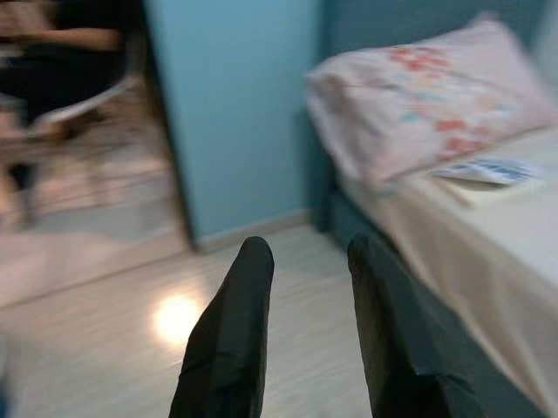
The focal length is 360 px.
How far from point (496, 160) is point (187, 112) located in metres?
0.769

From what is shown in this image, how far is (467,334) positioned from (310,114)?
71.2 cm

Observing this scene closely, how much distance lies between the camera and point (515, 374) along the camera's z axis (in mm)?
659

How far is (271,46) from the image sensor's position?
90.1cm

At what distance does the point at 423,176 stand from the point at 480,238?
0.206 meters

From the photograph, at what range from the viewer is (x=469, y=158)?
885 mm

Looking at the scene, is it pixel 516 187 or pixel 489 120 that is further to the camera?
pixel 489 120

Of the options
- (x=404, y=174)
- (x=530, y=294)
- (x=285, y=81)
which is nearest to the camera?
(x=530, y=294)

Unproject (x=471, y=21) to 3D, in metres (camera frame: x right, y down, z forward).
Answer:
(0.558, -0.551, 1.050)

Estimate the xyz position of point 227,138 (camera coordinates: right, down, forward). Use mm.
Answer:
(-155, -195, 1001)

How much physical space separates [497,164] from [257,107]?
619 mm

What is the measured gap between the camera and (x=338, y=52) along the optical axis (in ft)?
2.975

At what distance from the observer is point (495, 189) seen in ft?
2.545

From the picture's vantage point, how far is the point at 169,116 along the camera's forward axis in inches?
35.46

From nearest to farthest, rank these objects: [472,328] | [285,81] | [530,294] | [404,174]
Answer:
1. [530,294]
2. [472,328]
3. [404,174]
4. [285,81]

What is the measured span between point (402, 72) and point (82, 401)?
1.106 meters

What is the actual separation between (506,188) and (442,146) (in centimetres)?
16.7

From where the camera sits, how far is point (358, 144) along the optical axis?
89.0 centimetres

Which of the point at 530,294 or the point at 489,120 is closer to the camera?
the point at 530,294

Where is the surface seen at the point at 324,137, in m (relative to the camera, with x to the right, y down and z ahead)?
(0.112, -0.187, 0.948)

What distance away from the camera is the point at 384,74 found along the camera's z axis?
2.781 ft

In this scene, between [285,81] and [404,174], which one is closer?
[404,174]

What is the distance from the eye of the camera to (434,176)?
2.721 ft
